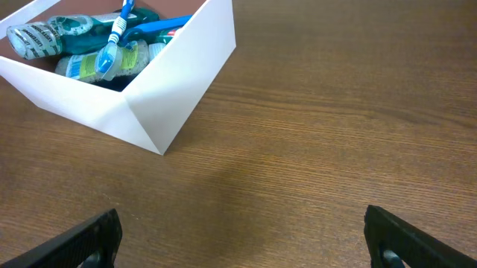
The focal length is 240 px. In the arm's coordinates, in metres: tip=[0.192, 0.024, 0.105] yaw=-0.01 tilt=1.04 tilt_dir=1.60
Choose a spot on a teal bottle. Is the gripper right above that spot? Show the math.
Teal bottle: at (75, 33)
Where the gripper would land: (245, 261)
Gap right in the image ≈ -0.178 m
Gap up in the image ≈ 0.209 m
Image right, in the arm's axes = (cos(yaw), sin(yaw)) = (cos(-0.01), sin(-0.01)) = (1.000, -0.010)
Image up, in the arm's axes = (-sin(yaw), cos(yaw)) = (0.010, 1.000)
Move = gap right * image right + gap up * image up = -0.178 * (1.000, -0.010) + 0.209 * (0.010, 1.000) = (-0.176, 0.211) m
Goal = tip + move = (0.192, 0.024) + (-0.176, 0.211) = (0.016, 0.235) m
Distance to move = sqrt((-0.176)^2 + 0.211^2) = 0.275 m
Lined up (within 0.02 m)? 0.275 >= 0.02, so no
